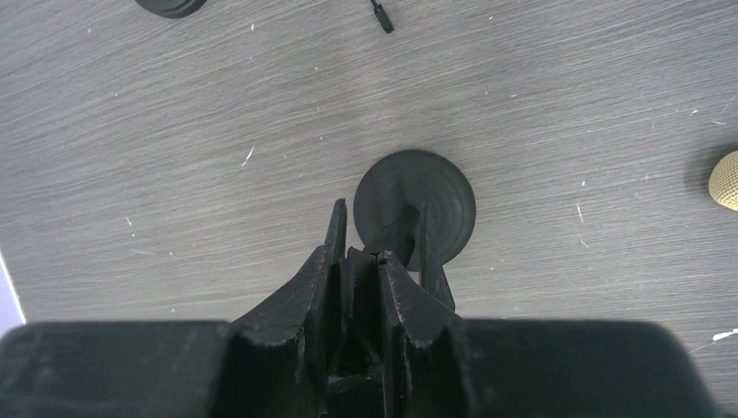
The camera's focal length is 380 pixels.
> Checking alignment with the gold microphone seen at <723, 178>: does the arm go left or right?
right
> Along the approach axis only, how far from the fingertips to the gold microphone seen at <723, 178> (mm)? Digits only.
102
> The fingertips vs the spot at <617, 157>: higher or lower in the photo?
lower
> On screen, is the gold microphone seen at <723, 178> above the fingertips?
yes
